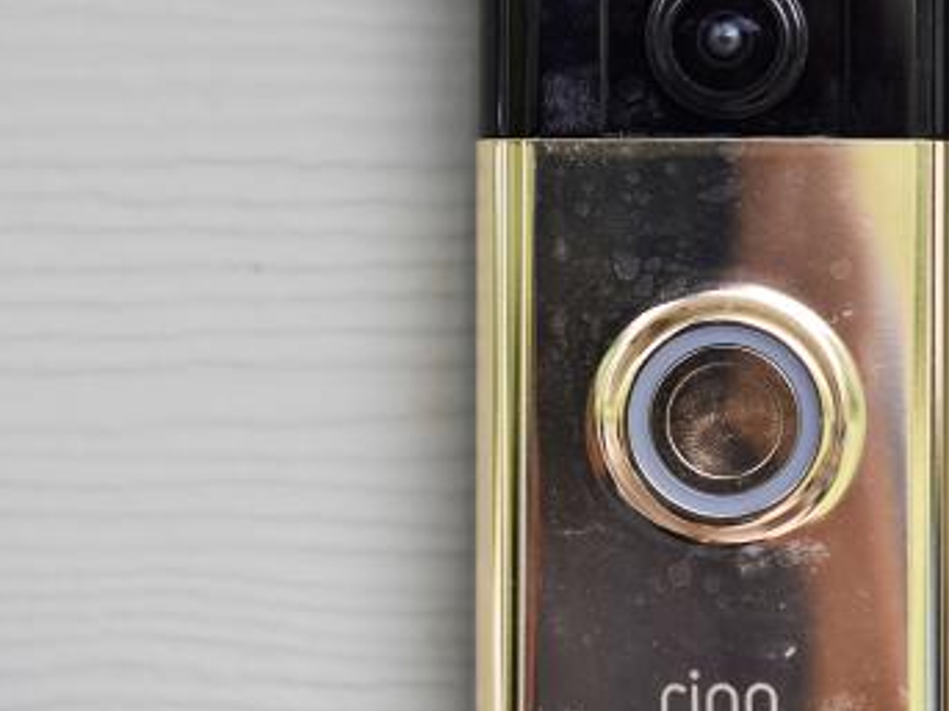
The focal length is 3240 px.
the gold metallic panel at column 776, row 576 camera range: 406 millimeters.
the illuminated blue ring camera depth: 406 millimeters.
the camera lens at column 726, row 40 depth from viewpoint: 404 millimeters.
